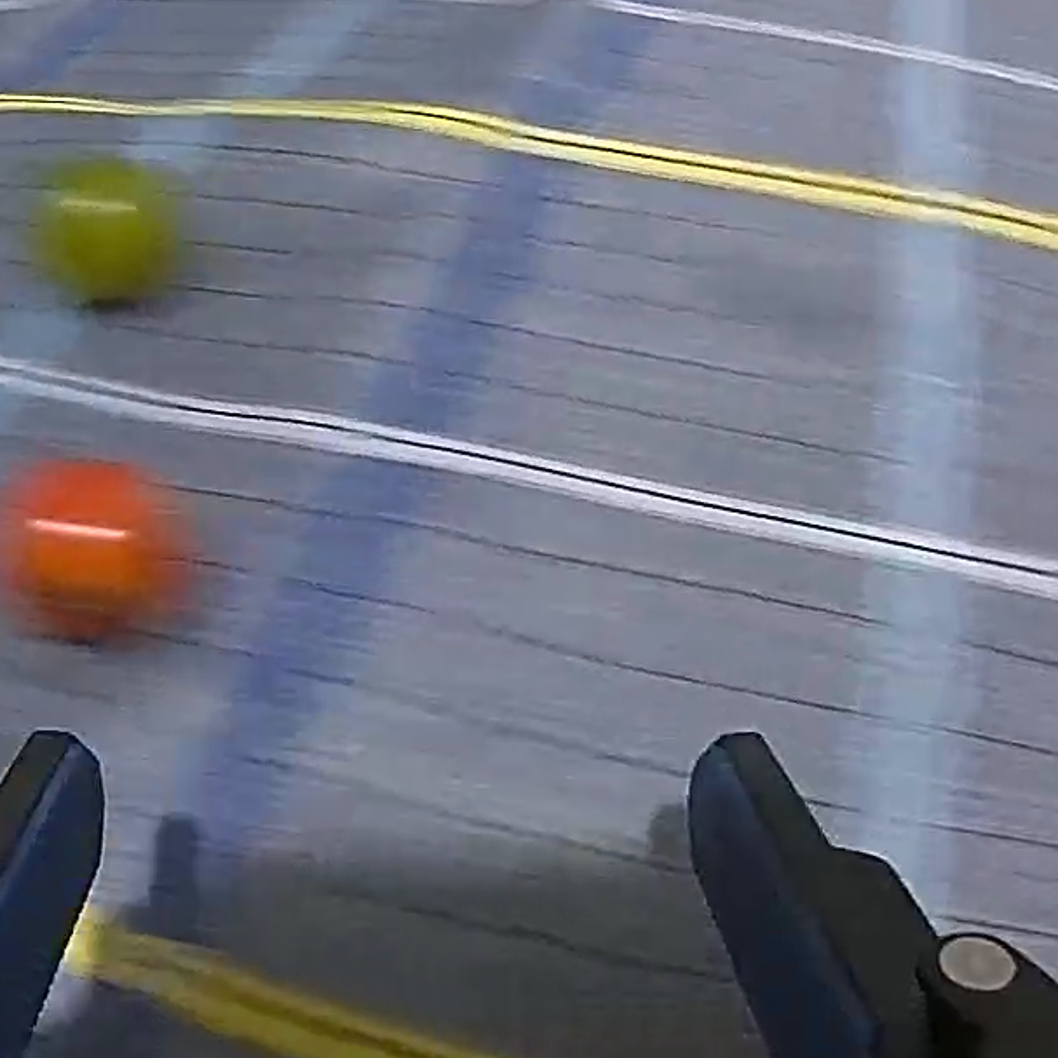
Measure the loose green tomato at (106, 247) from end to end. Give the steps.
Real span ≈ 3.7 cm
Edges: (106, 157), (106, 311)
Span in pixels = 311 − 157 = 154 px
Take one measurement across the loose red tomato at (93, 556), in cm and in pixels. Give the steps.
Real span ≈ 3.1 cm
Edges: (93, 461), (93, 642)
Span in pixels = 642 − 461 = 181 px
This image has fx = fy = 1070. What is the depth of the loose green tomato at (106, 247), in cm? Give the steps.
Depth = focal length × real span / span in pixels = 1070 × 3.7 / 154 = 25.7 cm
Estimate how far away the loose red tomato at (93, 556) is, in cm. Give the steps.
Depth = focal length × real span / span in pixels = 1070 × 3.1 / 181 = 18.3 cm
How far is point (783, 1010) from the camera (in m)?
0.08
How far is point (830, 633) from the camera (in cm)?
17.1
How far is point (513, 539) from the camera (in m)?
0.19
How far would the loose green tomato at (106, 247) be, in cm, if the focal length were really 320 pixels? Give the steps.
Depth = focal length × real span / span in pixels = 320 × 3.7 / 154 = 7.7 cm
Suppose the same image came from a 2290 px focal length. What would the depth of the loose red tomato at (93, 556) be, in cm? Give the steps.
Depth = focal length × real span / span in pixels = 2290 × 3.1 / 181 = 39.2 cm
